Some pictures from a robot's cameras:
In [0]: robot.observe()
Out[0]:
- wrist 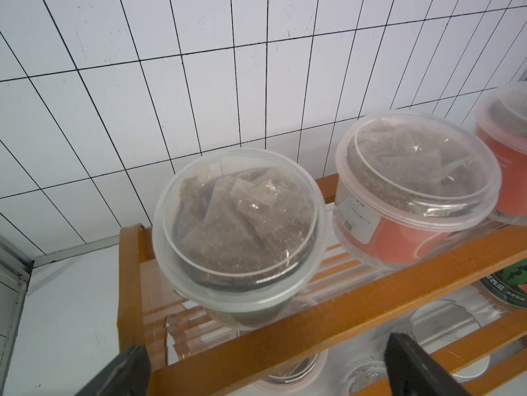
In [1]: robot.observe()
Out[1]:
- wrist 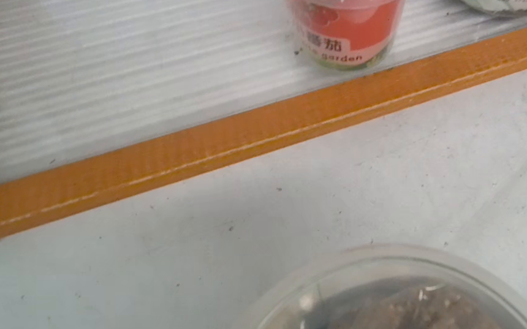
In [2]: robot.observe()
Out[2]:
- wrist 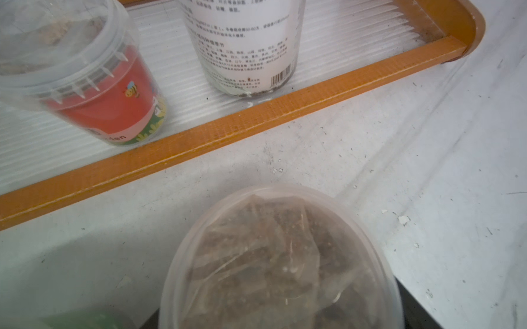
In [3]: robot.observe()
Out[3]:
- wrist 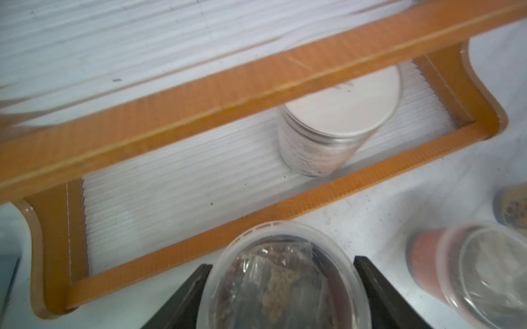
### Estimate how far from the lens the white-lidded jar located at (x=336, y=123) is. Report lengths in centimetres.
That's 11.3cm.

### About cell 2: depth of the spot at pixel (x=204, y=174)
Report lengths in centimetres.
The depth is 15.3cm.

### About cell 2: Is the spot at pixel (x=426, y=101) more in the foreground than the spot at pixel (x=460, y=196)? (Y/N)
N

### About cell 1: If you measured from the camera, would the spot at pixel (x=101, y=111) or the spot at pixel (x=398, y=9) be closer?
Going with the spot at pixel (x=398, y=9).

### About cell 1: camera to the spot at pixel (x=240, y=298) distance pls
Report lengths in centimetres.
Roughly 18.7cm from the viewpoint.

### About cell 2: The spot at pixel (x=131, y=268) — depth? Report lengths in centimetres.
Its depth is about 13.4cm.

